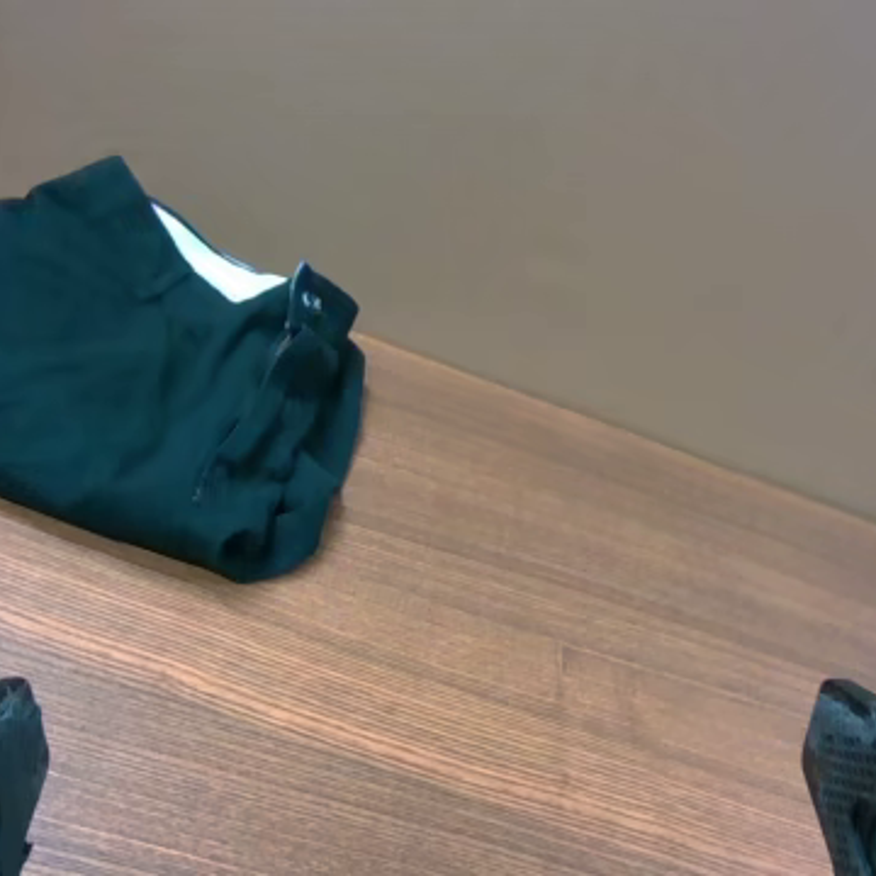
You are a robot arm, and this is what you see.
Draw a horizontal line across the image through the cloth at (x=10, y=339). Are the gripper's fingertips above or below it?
In the image, the gripper's fingertips are below the cloth at (x=10, y=339).
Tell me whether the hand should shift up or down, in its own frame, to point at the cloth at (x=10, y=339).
The gripper should go down.
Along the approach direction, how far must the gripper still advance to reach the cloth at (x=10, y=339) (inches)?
Approx. 11.4 inches.
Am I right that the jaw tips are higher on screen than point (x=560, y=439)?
No.
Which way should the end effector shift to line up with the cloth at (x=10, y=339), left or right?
Should be left.
